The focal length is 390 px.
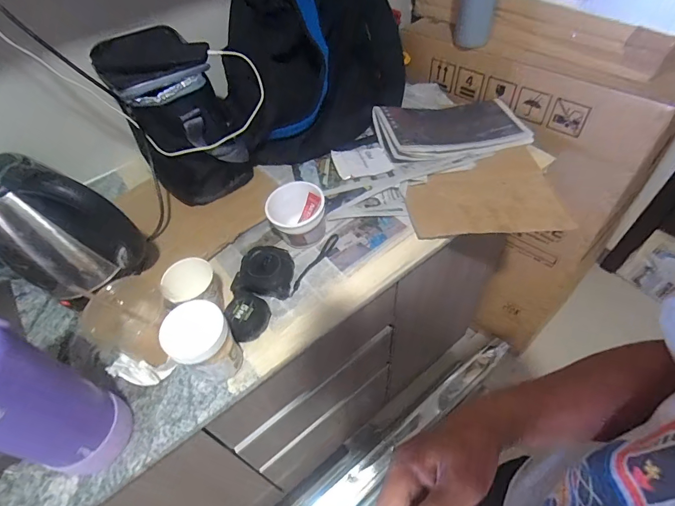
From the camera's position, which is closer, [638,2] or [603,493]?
[603,493]

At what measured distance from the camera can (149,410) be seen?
520 millimetres

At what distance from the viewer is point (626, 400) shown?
33.8 centimetres

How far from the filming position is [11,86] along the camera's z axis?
689 millimetres

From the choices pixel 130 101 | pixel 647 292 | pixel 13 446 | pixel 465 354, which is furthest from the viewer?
pixel 647 292

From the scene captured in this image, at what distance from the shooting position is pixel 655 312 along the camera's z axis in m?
1.60

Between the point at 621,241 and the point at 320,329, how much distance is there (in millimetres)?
1496

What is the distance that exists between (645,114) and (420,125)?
0.42 metres

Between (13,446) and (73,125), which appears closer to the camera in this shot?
(13,446)

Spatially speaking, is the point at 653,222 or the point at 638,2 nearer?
the point at 638,2

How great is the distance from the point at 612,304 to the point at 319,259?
159.0 centimetres

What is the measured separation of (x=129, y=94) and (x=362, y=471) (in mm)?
1240

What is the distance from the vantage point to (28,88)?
2.285 ft

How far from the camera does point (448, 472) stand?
297 millimetres

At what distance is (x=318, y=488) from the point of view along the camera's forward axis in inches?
49.59

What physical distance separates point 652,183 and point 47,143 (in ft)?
5.66

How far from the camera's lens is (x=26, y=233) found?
0.51 metres

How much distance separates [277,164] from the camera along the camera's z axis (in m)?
0.79

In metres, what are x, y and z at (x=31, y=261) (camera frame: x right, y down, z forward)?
(-0.429, 0.012, 0.541)

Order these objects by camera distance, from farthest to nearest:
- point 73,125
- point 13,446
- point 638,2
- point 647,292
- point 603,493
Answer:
1. point 647,292
2. point 73,125
3. point 638,2
4. point 13,446
5. point 603,493

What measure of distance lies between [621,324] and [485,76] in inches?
53.61

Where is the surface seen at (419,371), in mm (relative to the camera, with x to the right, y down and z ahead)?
(295, 427, 1393)

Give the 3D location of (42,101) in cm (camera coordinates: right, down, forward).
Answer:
(-54.6, -28.2, 71.4)
